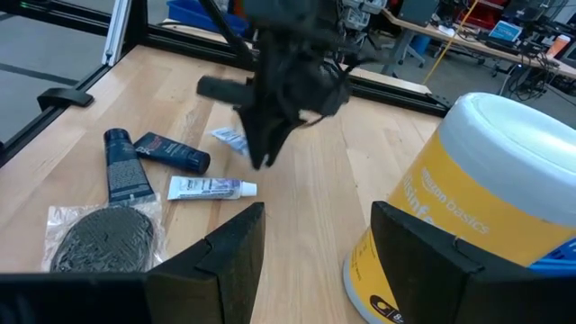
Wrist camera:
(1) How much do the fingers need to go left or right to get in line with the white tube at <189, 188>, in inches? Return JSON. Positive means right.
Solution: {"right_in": -5.0}
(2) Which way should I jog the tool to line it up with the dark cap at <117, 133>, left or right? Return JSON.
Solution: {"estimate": "left"}
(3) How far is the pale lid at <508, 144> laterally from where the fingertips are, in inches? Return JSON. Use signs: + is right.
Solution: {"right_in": 4.4}
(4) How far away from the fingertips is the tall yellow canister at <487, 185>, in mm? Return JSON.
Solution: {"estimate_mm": 122}
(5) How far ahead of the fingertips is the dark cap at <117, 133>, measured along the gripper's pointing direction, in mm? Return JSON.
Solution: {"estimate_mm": 243}
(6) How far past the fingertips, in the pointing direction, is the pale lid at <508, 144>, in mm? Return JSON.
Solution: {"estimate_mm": 60}
